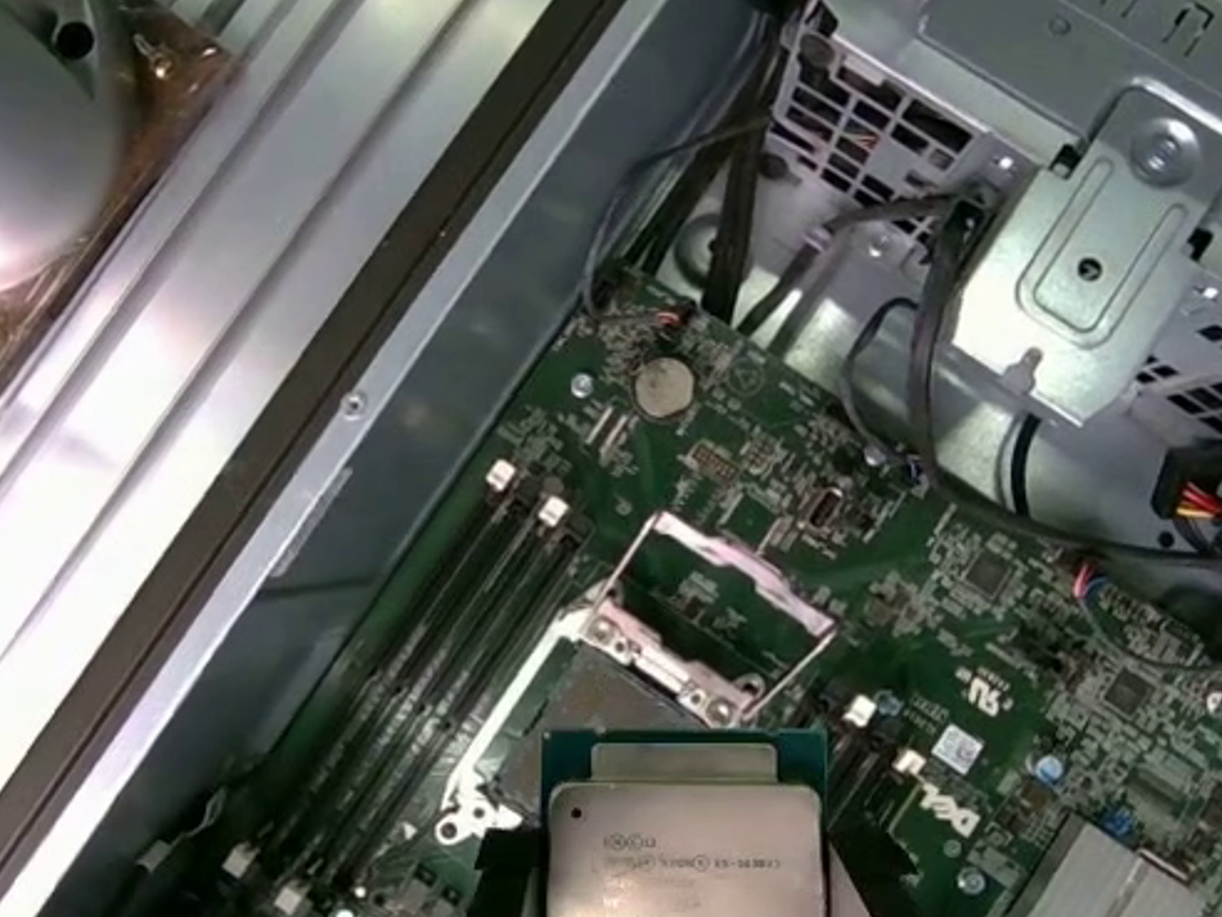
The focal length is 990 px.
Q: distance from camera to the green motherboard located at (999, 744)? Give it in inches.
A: 12.5 in
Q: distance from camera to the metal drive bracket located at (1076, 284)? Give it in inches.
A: 9.8 in
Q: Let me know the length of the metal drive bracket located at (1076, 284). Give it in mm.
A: 85 mm
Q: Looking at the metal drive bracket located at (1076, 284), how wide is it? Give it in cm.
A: 4.8 cm
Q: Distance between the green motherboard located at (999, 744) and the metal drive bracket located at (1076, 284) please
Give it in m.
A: 0.155 m
